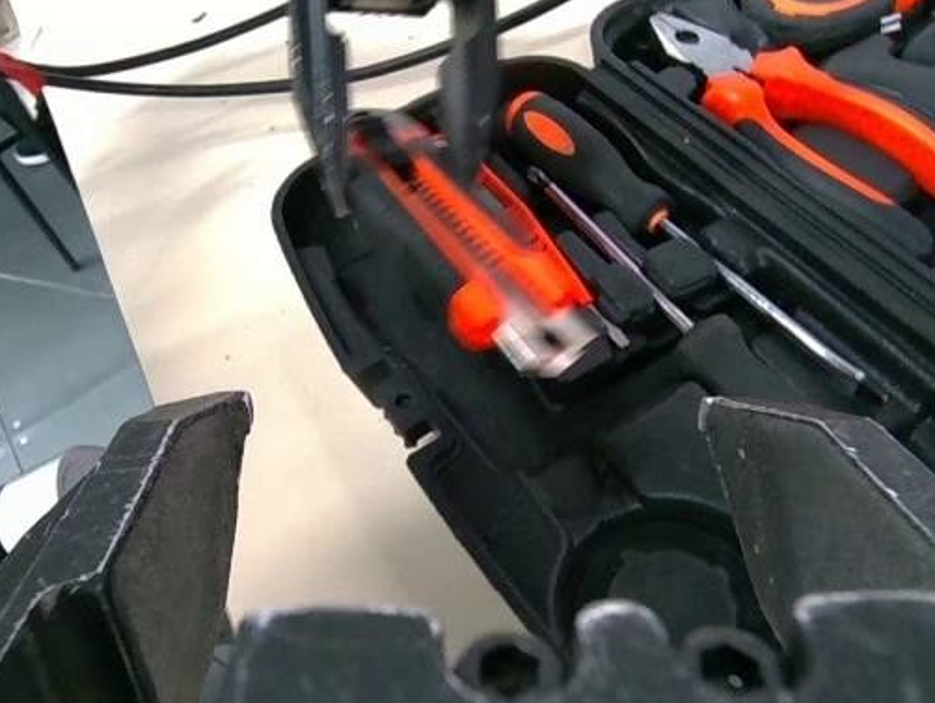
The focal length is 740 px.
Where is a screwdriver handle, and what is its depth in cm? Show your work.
Pixel: (559, 142)
Edge pixels: (566, 189), (604, 139)
Span in pixels = √((604 − 566)² + (189 − 139)²) = 63 px
Physical span ≈ 2.3 cm
Distance from the camera = focal length × physical span / span in pixels = 740 × 2.3 / 63 = 27.0 cm
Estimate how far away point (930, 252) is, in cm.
22.0
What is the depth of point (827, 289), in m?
0.220
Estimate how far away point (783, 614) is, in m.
0.083
